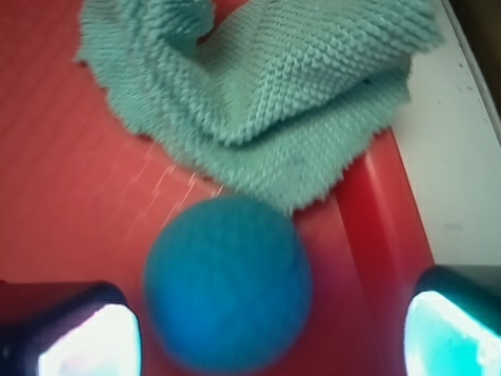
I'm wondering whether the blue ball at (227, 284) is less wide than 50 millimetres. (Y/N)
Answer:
Y
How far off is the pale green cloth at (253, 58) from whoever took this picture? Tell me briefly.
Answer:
The pale green cloth at (253, 58) appears at a camera distance of 93 millimetres.
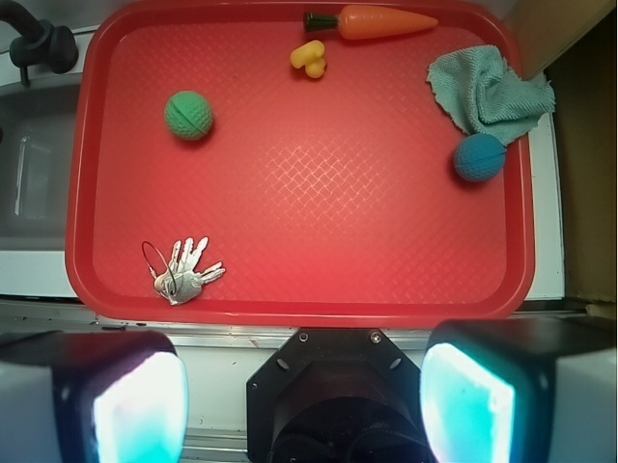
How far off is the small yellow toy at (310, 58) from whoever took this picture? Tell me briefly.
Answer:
The small yellow toy at (310, 58) appears at a camera distance of 274 millimetres.
